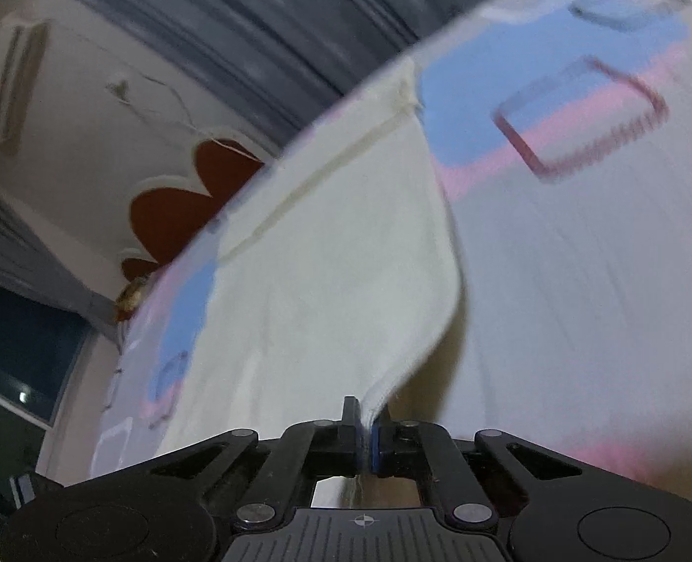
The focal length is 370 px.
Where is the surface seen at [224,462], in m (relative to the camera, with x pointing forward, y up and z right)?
(0.071, -0.039, -0.027)

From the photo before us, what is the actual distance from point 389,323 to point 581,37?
13.32 inches

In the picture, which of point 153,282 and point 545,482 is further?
point 153,282

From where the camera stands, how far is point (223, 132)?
151.1 centimetres

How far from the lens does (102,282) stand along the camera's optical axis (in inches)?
79.43

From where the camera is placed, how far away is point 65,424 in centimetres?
148.4

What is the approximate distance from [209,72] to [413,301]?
146.3 cm

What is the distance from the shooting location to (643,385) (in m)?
0.109

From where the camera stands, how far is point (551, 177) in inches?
7.99

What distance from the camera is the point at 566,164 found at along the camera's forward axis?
19.8cm

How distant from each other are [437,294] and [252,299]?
0.904ft

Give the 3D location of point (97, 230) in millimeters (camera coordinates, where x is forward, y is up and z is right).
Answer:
(1917, 356, -1565)

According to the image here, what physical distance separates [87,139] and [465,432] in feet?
7.042

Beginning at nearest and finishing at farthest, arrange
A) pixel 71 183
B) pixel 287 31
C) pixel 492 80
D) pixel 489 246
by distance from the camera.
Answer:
pixel 489 246 < pixel 492 80 < pixel 287 31 < pixel 71 183

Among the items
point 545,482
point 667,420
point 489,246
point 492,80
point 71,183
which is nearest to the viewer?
point 545,482

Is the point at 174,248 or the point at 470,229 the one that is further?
the point at 174,248

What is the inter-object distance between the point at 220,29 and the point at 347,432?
1.508 meters

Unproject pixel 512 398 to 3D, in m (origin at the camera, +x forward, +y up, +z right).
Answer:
(0.154, -0.054, 0.078)

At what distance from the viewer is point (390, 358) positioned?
21.8 cm

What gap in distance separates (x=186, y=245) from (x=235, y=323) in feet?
5.573

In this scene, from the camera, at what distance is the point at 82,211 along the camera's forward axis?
5.983ft

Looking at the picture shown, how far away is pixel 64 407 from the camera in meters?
1.527

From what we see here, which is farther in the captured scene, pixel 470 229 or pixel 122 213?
pixel 122 213
